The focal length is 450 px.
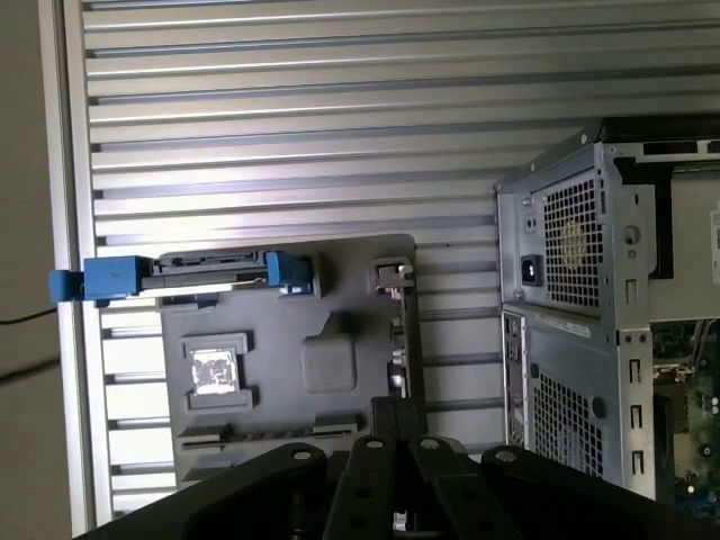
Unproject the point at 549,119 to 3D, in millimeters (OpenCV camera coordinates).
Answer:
(160, -131, 374)

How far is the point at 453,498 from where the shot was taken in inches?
3.37

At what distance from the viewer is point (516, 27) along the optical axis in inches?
14.64

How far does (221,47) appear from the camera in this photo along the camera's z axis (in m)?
0.373

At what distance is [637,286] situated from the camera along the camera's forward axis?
0.685ft

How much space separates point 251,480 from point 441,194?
317mm

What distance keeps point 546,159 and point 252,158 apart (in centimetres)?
23.2

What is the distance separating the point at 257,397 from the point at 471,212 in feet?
0.785

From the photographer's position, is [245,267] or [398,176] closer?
[245,267]

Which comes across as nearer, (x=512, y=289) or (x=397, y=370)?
(x=397, y=370)

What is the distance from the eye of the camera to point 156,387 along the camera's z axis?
0.379 metres

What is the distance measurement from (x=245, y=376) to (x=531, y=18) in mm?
386

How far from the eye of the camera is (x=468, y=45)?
1.223ft

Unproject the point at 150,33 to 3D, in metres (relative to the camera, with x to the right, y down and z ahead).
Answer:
(-0.179, -0.205, 0.373)

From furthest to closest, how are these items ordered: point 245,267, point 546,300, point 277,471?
1. point 546,300
2. point 245,267
3. point 277,471

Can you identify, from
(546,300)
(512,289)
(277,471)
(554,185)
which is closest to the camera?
(277,471)

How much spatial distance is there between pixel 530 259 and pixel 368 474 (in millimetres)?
277

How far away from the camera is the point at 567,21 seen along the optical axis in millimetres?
372

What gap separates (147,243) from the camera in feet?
1.236

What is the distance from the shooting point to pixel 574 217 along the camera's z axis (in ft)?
0.886

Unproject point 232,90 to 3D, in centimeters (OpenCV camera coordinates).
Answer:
(-10.9, -15.6, 37.4)

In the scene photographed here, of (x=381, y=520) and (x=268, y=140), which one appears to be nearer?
(x=381, y=520)

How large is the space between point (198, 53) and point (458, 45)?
22.0 centimetres
